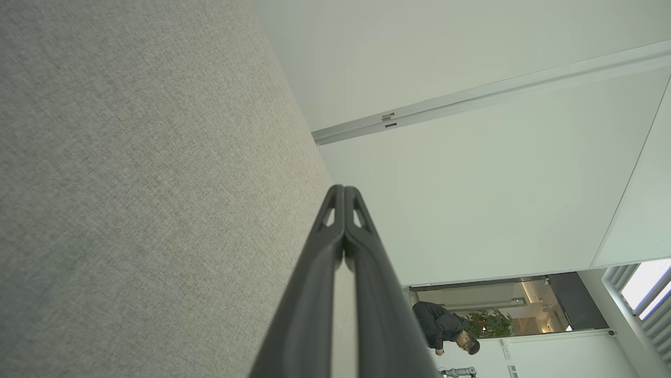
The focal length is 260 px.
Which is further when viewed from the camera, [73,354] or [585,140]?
[585,140]

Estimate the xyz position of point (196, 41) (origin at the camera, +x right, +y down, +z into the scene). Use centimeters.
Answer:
(-10.4, -10.4, 19.0)

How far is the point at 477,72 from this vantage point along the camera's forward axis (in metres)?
0.62

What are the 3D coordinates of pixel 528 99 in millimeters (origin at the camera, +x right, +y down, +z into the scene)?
(504, -206, 646)

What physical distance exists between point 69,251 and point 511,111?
2.776 feet

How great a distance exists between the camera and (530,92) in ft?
2.08

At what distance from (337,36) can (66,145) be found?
23.86 inches

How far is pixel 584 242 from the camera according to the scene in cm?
95.5

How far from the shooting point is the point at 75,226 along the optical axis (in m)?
0.11

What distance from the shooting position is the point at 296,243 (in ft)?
0.92

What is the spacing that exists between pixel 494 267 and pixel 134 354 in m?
1.30

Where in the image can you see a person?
(445, 327)

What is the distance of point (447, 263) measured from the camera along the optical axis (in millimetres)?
1127

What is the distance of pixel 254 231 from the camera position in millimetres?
216

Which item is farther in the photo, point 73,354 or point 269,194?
point 269,194

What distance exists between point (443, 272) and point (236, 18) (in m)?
1.25

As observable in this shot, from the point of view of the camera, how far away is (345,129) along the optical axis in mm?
759

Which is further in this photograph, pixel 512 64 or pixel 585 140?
pixel 585 140
